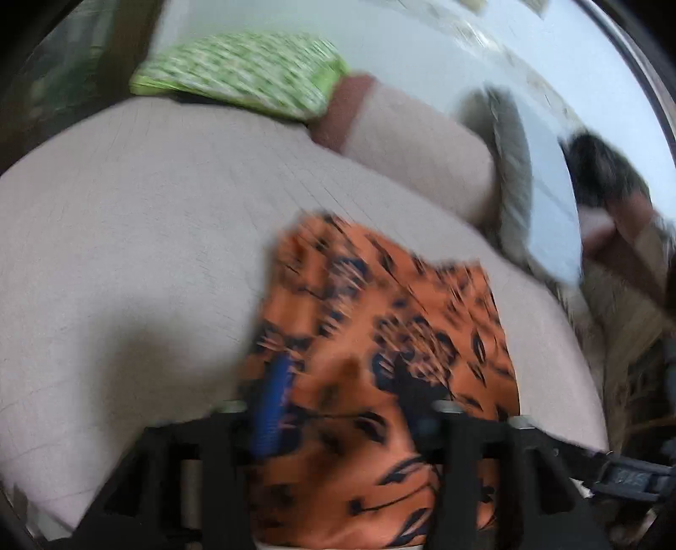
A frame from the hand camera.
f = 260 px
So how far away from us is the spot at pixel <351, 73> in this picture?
Approx. 0.485 m
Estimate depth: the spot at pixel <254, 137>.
Approx. 0.375 m
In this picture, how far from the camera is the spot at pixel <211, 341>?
Approx. 0.145 m
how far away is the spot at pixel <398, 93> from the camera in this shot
Approx. 0.471 m
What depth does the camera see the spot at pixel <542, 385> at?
Approx. 0.260 m
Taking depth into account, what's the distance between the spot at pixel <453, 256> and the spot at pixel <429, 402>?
Approx. 0.347 m
